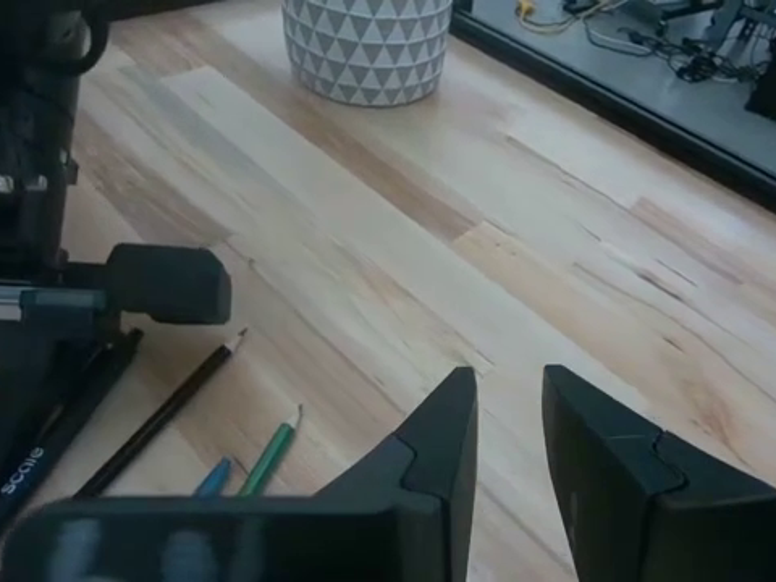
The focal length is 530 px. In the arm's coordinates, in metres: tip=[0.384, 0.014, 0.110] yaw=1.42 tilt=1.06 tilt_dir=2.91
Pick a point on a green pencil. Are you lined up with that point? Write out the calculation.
Green pencil: at (265, 468)
Where the gripper would land, going straight down: (431, 549)
Gap right in the picture ≈ -0.072 m
Gap up in the picture ≈ 0.028 m
Picture right, in the arm's axes = (cos(yaw), sin(yaw)) = (cos(1.42), sin(1.42)) = (0.150, 0.989)
Picture up, in the arm's axes = (-sin(yaw), cos(yaw)) = (-0.989, 0.150)
Move = gap right × picture right + gap up × picture up = -0.072 × (0.150, 0.989) + 0.028 × (-0.989, 0.150) = (-0.038, -0.067) m
Target = tip + move = (0.384, 0.014) + (-0.038, -0.067) = (0.346, -0.053) m
Distance to move = √((-0.038)² + (-0.067)²) = 0.077 m
Lined up (within 0.02 m)? 0.077 ≥ 0.02, so no
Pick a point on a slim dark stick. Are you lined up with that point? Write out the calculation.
Slim dark stick: at (125, 455)
Where the gripper would land, going straight down: (431, 549)
Gap right in the picture ≈ -0.129 m
Gap up in the picture ≈ 0.029 m
Picture right, in the arm's axes = (cos(yaw), sin(yaw)) = (cos(1.42), sin(1.42)) = (0.150, 0.989)
Picture up, in the arm's axes = (-sin(yaw), cos(yaw)) = (-0.989, 0.150)
Move = gap right × picture right + gap up × picture up = -0.129 × (0.150, 0.989) + 0.029 × (-0.989, 0.150) = (-0.048, -0.123) m
Target = tip + move = (0.384, 0.014) + (-0.048, -0.123) = (0.336, -0.109) m
Distance to move = √((-0.048)² + (-0.123)²) = 0.132 m
Lined up (within 0.02 m)? 0.132 ≥ 0.02, so no
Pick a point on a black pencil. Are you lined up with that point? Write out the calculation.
Black pencil: at (99, 387)
Where the gripper would land, going straight down: (431, 549)
Gap right in the picture ≈ -0.150 m
Gap up in the picture ≈ 0.058 m
Picture right, in the arm's axes = (cos(yaw), sin(yaw)) = (cos(1.42), sin(1.42)) = (0.150, 0.989)
Picture up, in the arm's axes = (-sin(yaw), cos(yaw)) = (-0.989, 0.150)
Move = gap right × picture right + gap up × picture up = -0.150 × (0.150, 0.989) + 0.058 × (-0.989, 0.150) = (-0.080, -0.140) m
Target = tip + move = (0.384, 0.014) + (-0.080, -0.140) = (0.304, -0.126) m
Distance to move = √((-0.080)² + (-0.140)²) = 0.161 m
Lined up (within 0.02 m)? 0.161 ≥ 0.02, so no
